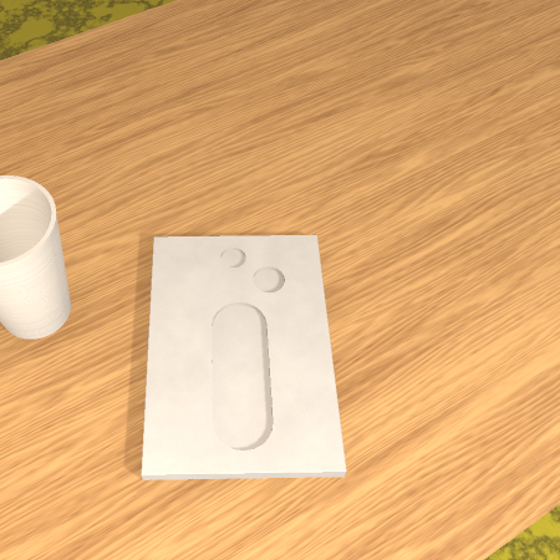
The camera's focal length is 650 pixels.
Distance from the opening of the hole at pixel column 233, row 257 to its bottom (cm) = 0.3
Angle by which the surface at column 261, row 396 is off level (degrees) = 0
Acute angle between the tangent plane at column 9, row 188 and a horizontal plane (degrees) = 84
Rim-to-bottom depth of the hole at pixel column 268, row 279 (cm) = 0.4
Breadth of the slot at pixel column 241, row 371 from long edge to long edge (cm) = 4.0
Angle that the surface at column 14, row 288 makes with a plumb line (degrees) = 6
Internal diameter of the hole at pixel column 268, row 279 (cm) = 2.4
